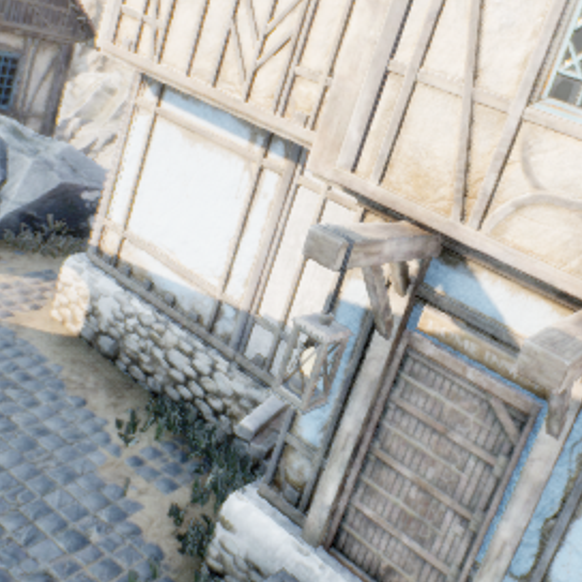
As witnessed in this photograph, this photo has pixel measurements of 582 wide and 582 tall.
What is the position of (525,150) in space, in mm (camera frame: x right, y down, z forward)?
(1643, -983, 4531)

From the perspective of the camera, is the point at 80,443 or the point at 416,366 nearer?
the point at 416,366

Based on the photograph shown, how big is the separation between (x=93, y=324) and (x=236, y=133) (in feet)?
11.8

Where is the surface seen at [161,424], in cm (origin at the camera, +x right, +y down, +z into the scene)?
(-147, 154, 861)

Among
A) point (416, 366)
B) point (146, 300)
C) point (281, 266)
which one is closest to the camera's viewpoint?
point (416, 366)

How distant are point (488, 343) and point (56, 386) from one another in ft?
19.9

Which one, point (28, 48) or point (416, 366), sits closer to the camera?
point (416, 366)

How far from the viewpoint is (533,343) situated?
3.39 metres

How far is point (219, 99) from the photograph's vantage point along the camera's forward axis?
25.4ft

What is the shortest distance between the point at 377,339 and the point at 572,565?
2.14m

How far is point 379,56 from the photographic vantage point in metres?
5.12

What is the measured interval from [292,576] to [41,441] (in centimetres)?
346

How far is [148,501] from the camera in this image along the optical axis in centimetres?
769

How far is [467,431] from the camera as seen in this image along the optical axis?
5211 mm

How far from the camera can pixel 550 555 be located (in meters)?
4.93

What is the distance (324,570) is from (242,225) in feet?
13.5

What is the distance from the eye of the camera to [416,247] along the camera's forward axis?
486 centimetres

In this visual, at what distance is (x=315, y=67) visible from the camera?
6.94 meters

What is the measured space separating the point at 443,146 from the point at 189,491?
4.99m

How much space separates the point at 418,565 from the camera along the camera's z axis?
562 centimetres

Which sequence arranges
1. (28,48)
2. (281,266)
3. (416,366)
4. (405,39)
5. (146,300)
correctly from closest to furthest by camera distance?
1. (405,39)
2. (416,366)
3. (281,266)
4. (146,300)
5. (28,48)

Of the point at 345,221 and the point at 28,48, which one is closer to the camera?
the point at 345,221

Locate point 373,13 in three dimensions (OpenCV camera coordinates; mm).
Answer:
(659, -2189, 5155)
